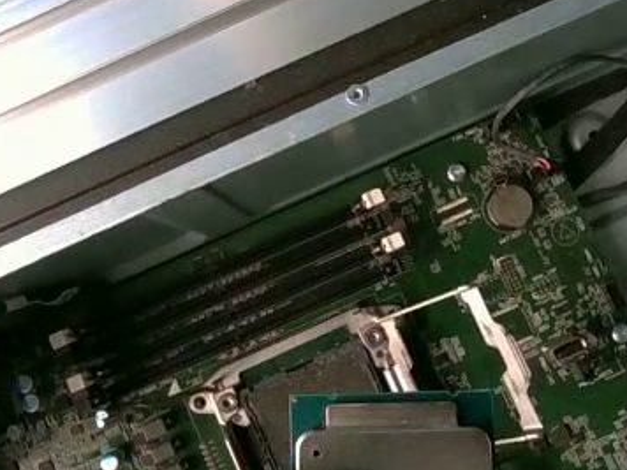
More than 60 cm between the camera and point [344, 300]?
no
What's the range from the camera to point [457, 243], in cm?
31.0
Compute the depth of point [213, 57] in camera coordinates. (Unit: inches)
13.2
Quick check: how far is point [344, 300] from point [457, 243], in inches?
2.2
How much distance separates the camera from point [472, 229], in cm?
31.0
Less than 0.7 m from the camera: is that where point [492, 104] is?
yes
